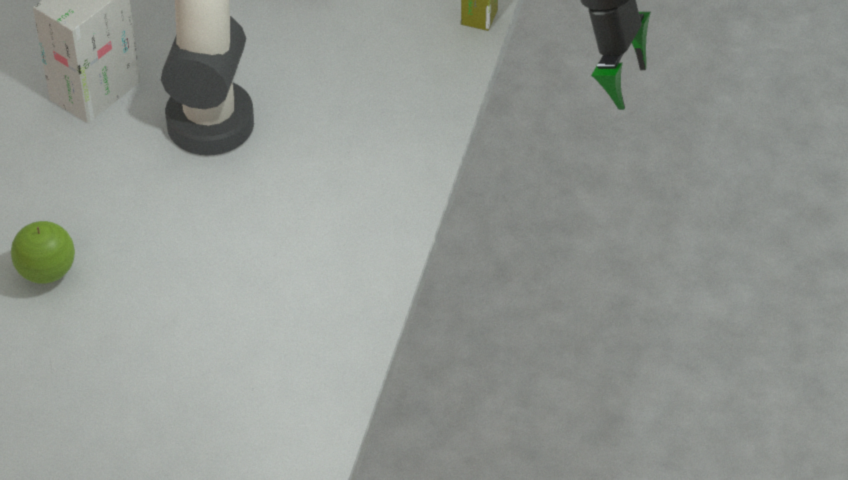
Question: What is the depth value of the spot at pixel column 125, row 42? Answer in metres. Tell me briefly.
Answer: Close to 2.73m.

Question: What is the depth value of the spot at pixel column 174, row 119? Answer in metres. Tell me briefly.
Answer: Close to 2.71m.

Question: What is the depth value of the spot at pixel column 81, row 90? Answer in metres. Tell me briefly.
Answer: Close to 2.70m.

Question: What is the depth value of the spot at pixel column 823, row 338? Answer in metres. Tell me briefly.
Answer: Close to 3.56m.

